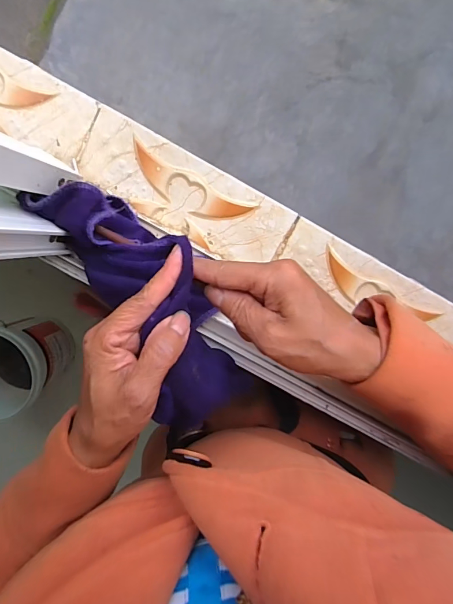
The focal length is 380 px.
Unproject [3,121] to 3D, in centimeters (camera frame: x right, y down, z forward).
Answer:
(-19.9, -16.1, 33.7)

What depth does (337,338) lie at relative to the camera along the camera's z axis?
232mm

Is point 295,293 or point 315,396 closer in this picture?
point 295,293

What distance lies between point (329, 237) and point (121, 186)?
196 mm

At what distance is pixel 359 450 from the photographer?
1.552 ft

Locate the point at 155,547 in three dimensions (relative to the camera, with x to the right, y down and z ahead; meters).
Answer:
(-0.040, 0.138, 0.212)

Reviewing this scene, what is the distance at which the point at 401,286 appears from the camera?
0.35 m

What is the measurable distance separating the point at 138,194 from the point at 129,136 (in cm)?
5.0

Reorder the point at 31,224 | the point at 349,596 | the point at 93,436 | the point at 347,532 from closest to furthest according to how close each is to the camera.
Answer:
the point at 349,596, the point at 347,532, the point at 93,436, the point at 31,224

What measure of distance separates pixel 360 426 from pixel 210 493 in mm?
203

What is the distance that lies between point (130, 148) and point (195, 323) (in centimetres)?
16.7

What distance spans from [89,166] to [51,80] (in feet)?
0.26

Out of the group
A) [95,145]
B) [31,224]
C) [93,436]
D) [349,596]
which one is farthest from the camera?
[95,145]

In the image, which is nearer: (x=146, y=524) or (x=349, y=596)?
(x=349, y=596)

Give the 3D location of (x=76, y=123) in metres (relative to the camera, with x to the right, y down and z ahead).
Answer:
(-0.133, -0.159, 0.337)

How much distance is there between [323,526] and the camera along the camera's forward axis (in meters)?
0.18

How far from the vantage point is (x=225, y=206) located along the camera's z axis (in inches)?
13.54

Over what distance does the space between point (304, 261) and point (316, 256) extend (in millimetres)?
12

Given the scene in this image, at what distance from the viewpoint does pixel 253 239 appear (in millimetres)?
348

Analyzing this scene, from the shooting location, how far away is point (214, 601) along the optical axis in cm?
20.7

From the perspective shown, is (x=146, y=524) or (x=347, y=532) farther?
(x=146, y=524)

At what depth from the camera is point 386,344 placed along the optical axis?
0.790ft

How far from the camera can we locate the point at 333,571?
6.49 inches
